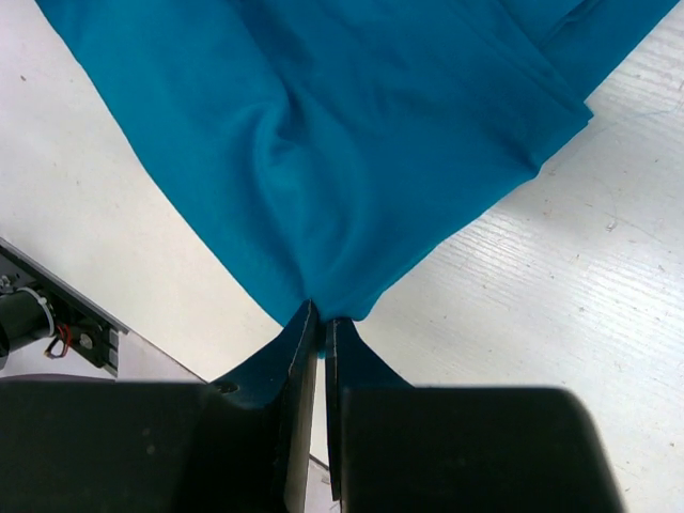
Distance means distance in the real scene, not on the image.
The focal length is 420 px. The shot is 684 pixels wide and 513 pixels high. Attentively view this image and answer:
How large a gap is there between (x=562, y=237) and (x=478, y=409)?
0.223 metres

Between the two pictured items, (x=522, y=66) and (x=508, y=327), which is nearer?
(x=522, y=66)

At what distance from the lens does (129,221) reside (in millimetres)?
386

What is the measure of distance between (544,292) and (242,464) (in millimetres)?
231

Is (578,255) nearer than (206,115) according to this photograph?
No

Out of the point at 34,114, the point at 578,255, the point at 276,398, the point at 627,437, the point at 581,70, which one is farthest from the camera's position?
the point at 34,114

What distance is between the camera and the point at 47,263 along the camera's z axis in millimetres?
478

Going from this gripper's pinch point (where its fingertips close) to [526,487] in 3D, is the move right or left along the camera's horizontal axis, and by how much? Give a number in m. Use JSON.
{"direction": "right", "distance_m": 0.019}

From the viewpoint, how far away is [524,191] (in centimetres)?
22.6

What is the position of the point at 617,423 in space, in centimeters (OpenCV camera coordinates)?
(16.2, 9.5, 24.4)

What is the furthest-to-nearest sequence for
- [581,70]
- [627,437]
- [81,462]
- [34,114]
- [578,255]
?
[34,114] → [627,437] → [578,255] → [581,70] → [81,462]

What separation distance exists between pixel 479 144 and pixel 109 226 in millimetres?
349

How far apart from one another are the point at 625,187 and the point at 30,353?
28.20 inches

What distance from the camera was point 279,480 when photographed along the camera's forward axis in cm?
6.3

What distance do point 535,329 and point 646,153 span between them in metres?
0.109

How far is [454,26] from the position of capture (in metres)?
0.208

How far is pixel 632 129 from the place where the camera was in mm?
196

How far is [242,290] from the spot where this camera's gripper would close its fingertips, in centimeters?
21.4

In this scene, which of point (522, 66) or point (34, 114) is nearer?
point (522, 66)

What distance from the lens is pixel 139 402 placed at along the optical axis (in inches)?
1.26

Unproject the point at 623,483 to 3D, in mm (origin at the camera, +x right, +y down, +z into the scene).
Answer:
(172, 135, 254)

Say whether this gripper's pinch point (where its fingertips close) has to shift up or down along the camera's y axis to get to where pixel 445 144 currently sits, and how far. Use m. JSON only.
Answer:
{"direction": "up", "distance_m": 0.080}

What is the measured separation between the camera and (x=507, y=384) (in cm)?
26.8

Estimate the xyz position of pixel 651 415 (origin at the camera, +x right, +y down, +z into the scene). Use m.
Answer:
(0.175, 0.086, 0.234)

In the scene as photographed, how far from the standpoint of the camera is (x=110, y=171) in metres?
0.375

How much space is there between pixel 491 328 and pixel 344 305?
5.82 inches

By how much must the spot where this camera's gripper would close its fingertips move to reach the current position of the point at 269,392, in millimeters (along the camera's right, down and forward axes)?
(-6, 5, -80)
